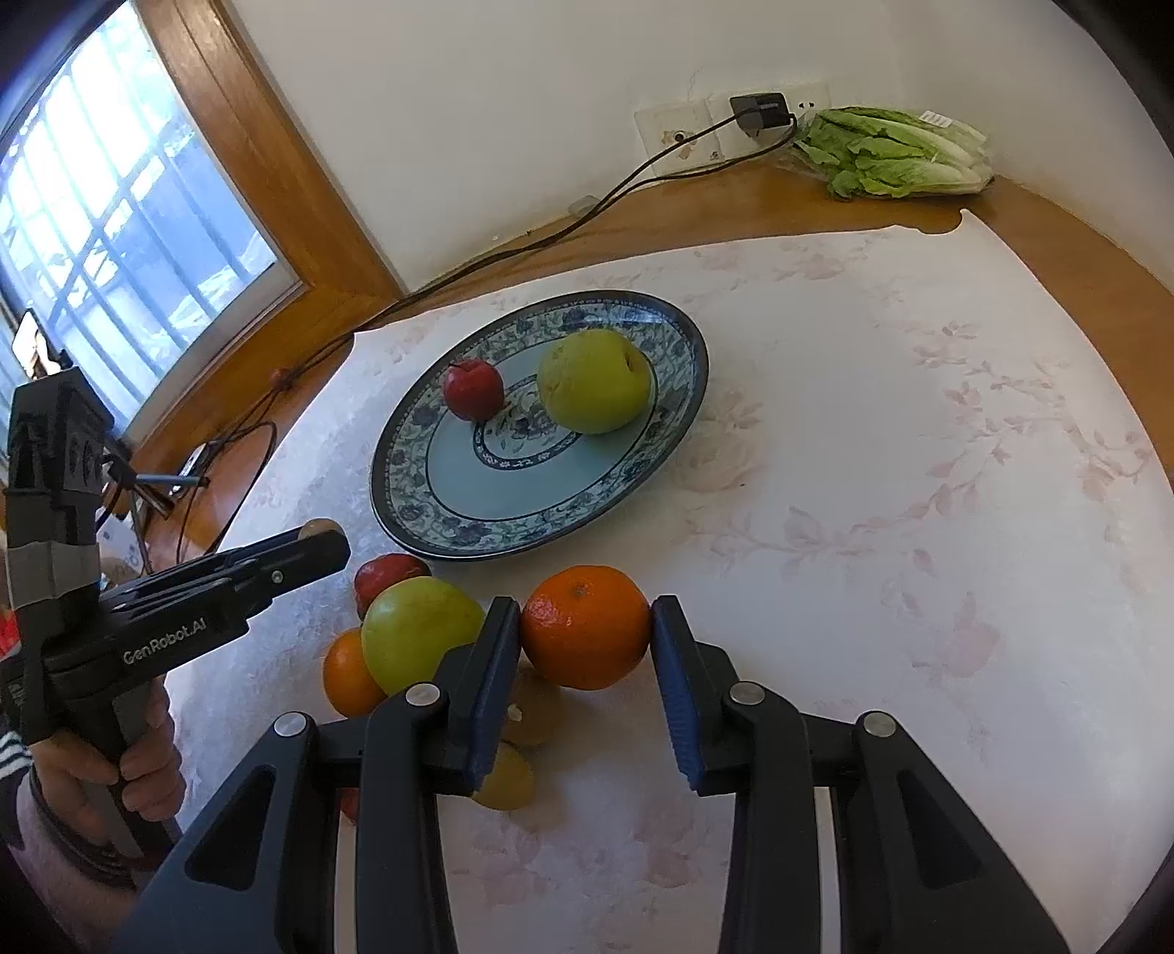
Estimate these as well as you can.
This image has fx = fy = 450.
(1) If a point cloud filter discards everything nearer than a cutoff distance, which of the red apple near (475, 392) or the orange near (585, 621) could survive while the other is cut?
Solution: the red apple
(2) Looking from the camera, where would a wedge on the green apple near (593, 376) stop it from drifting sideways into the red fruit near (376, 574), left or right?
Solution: left
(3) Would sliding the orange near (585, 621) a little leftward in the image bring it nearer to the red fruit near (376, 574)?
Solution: yes
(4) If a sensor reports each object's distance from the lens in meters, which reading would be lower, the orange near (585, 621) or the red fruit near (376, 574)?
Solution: the orange
